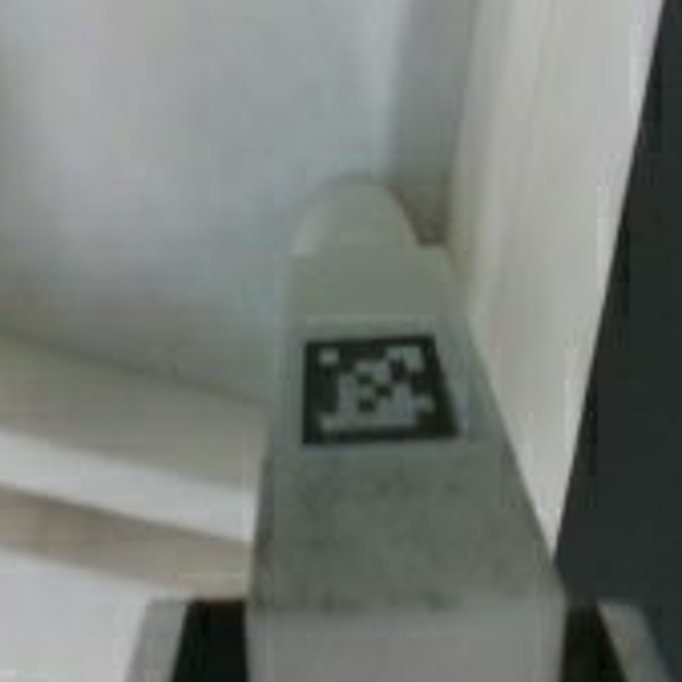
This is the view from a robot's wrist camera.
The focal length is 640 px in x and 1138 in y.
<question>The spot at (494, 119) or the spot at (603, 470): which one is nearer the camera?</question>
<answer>Closer: the spot at (494, 119)</answer>
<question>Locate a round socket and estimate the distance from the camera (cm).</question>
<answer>The camera can't see the round socket from here.</answer>
